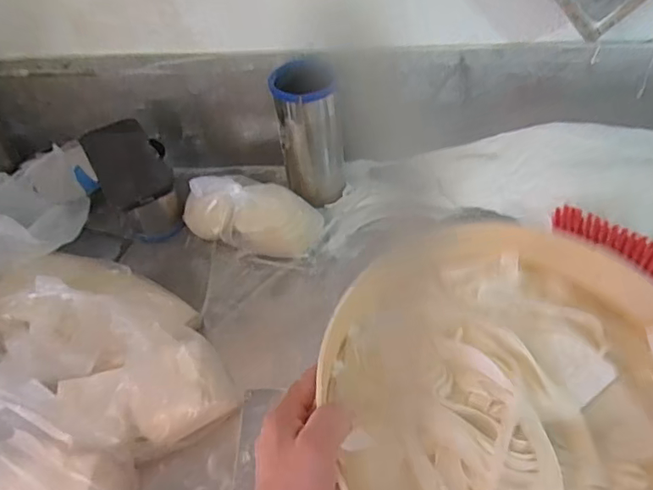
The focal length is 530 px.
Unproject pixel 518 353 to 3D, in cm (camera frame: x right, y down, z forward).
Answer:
(15.1, 8.5, 40.9)

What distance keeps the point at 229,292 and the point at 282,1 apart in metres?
0.405

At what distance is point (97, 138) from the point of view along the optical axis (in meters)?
0.750

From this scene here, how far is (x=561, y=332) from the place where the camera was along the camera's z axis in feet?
1.380

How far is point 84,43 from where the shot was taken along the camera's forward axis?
29.64 inches

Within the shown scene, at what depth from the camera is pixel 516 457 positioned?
35.6 cm

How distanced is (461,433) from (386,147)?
1.917ft

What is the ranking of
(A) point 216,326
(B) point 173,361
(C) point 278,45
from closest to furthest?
(B) point 173,361 → (A) point 216,326 → (C) point 278,45

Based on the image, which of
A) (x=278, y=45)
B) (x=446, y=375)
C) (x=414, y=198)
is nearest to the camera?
(x=446, y=375)

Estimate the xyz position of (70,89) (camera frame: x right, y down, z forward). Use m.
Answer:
(-0.377, -0.230, 0.806)

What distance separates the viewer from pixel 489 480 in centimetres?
35.4

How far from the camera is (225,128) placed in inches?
33.29

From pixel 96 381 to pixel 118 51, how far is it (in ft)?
1.482

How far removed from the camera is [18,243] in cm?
68.0

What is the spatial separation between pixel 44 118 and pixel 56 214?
0.205 m

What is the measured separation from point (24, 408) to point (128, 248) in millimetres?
365

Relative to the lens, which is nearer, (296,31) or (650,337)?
(650,337)

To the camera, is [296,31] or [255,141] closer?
[296,31]

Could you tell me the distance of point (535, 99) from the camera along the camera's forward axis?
0.805 m

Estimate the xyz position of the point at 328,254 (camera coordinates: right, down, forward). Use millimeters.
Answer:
(3, 14, 755)

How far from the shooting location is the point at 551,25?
0.708 metres

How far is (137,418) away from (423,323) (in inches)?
12.42

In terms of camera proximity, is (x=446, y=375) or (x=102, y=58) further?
(x=102, y=58)
